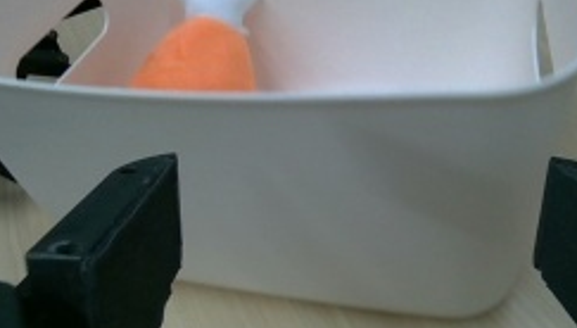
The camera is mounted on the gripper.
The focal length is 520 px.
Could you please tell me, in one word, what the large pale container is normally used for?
Storage
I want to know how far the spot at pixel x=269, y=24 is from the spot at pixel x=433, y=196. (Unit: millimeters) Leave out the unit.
213
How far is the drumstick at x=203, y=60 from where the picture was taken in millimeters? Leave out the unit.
302
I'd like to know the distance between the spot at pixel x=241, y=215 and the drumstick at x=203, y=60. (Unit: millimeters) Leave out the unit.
121
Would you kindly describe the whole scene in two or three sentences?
A pale, off-white plastic bin with rounded corners stands on a light wooden surface. Inside it is an orange, soft-looking object with a white part at its top. Two black gripper fingers are visible in the foreground, one on each side.
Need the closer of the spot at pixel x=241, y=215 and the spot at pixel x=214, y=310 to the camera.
spot at pixel x=241, y=215
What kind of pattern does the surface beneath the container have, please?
Light wood grain
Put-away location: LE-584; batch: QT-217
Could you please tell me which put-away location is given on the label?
LE-584
